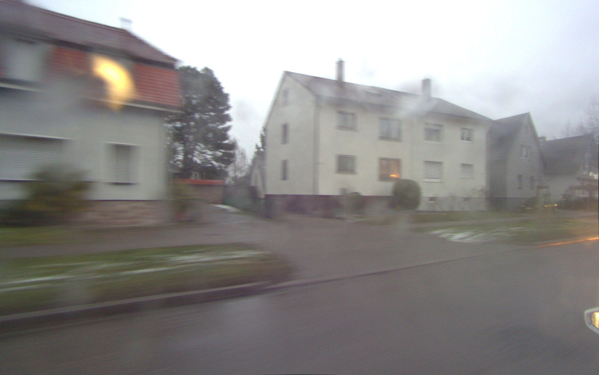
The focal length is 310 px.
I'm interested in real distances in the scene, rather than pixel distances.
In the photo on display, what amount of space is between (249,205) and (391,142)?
427 inches

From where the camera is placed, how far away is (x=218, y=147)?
3762cm

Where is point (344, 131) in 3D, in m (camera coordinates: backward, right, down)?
(-20.36, 2.86, -3.71)

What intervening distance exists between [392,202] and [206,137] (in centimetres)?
2450

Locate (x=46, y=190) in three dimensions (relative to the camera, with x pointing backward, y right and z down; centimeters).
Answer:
(-1017, -845, 3)

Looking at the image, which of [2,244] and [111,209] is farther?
[111,209]

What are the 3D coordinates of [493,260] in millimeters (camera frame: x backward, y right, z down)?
(-7145, 4466, 1586)

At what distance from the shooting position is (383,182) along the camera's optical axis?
71.1ft

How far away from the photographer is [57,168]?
34.6 feet

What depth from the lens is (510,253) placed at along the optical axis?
803 cm

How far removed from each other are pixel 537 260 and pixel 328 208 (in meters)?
11.1

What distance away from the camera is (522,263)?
272 inches

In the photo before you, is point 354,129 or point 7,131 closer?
point 7,131

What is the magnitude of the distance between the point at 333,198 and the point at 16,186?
15066mm

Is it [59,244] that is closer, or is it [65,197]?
[59,244]

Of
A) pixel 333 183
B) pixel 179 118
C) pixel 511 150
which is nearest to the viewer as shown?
pixel 333 183

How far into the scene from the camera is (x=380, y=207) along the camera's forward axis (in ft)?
60.7

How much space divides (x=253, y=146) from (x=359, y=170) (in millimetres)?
40419

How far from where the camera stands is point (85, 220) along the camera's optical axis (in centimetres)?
1107

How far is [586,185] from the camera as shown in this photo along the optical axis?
1310 inches

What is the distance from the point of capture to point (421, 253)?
7.75 metres

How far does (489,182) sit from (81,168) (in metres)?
31.2

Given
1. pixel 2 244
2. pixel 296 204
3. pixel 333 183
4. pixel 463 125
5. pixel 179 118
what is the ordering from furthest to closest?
pixel 179 118 → pixel 463 125 → pixel 296 204 → pixel 333 183 → pixel 2 244
